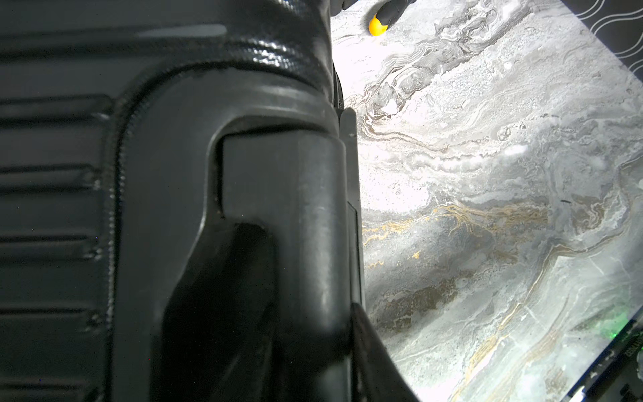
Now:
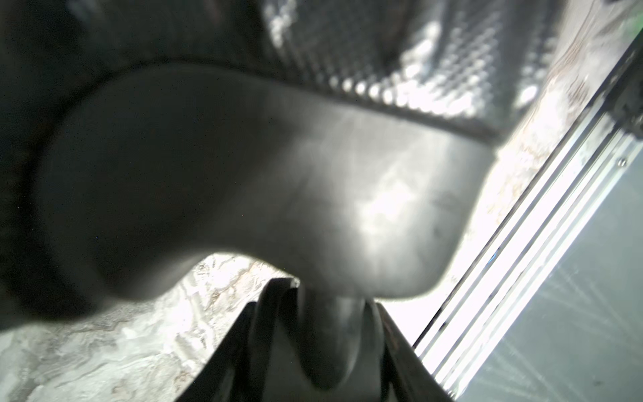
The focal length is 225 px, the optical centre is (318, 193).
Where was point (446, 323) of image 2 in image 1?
out of view
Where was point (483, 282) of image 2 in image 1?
out of view
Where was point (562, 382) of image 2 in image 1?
out of view
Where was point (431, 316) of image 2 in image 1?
out of view
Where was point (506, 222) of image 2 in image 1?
out of view
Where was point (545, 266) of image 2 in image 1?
out of view
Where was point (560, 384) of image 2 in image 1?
out of view
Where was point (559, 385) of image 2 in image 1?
out of view
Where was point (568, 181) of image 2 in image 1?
out of view
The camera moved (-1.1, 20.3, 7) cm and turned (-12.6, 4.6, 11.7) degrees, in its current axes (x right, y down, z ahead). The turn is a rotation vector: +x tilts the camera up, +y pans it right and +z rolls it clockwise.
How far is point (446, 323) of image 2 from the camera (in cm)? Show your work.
In image 1: out of view, so can't triangulate
Depth ≈ 28.9 cm
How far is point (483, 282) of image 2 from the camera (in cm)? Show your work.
In image 1: out of view, so can't triangulate
Depth ≈ 28.6 cm
